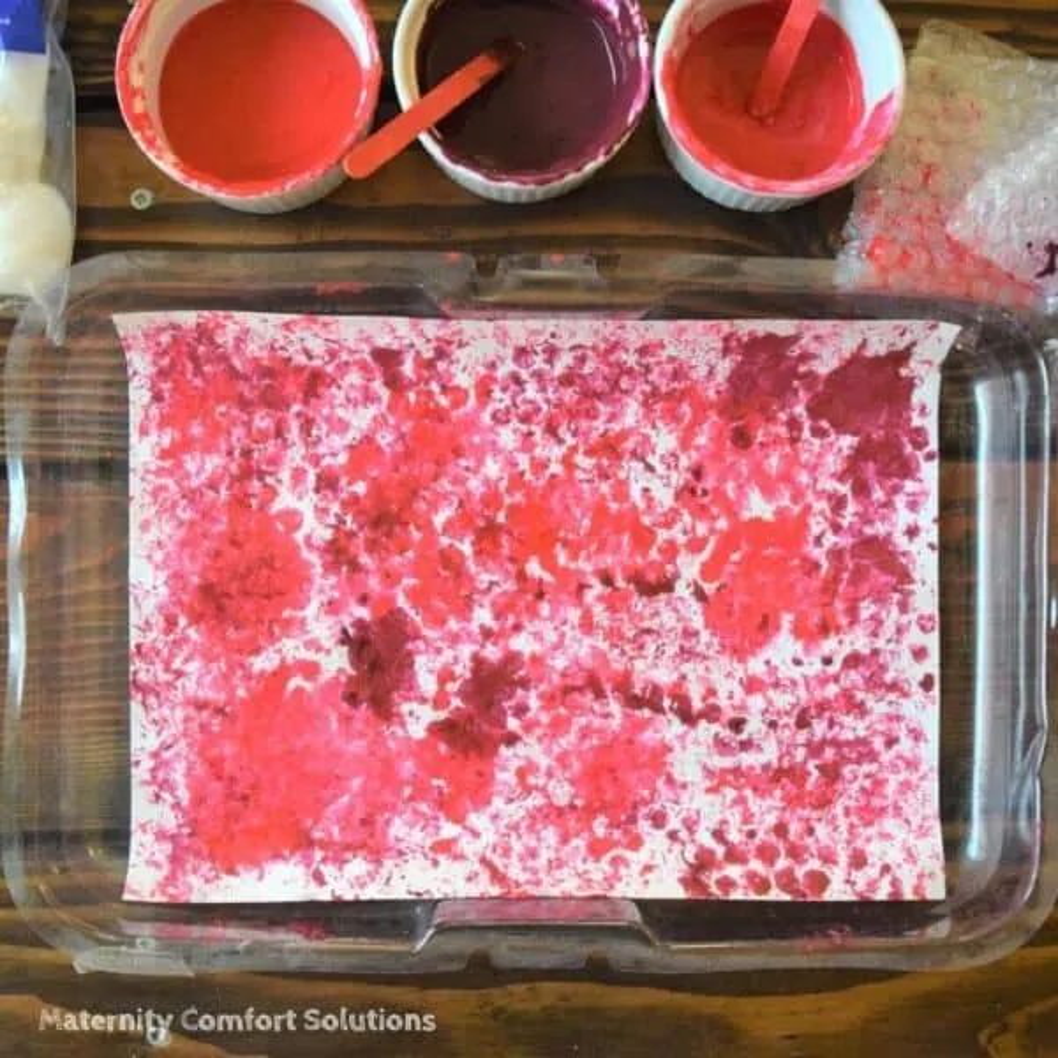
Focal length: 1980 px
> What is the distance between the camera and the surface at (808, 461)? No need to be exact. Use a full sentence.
Seen from the camera, the surface at (808, 461) lies at a depth of 69 cm.
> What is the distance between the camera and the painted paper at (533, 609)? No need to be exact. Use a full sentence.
Seen from the camera, the painted paper at (533, 609) lies at a depth of 70 cm.
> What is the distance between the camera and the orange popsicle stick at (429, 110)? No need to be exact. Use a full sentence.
Seen from the camera, the orange popsicle stick at (429, 110) lies at a depth of 63 cm.
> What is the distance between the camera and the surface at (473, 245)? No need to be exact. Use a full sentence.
Seen from the camera, the surface at (473, 245) lies at a depth of 68 cm.
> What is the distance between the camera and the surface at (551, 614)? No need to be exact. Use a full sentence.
Seen from the camera, the surface at (551, 614) lies at a depth of 70 cm.
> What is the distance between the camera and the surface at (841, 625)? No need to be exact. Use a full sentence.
Seen from the camera, the surface at (841, 625) lies at a depth of 70 cm.
